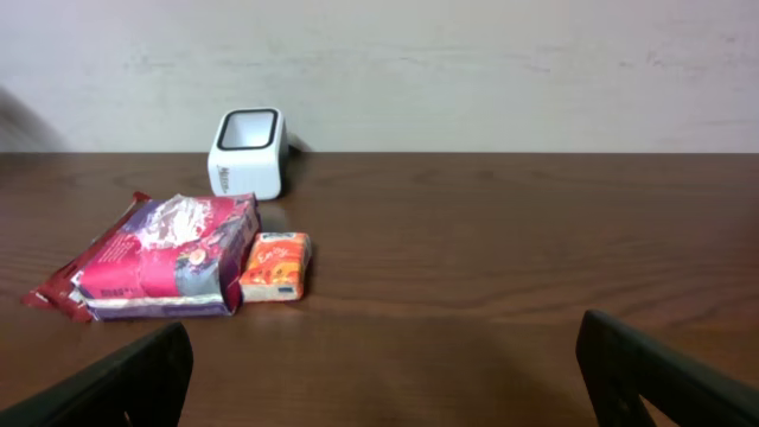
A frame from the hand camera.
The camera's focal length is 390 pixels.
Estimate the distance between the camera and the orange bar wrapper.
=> 0.344 m.
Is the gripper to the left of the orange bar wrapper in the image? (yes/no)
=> No.
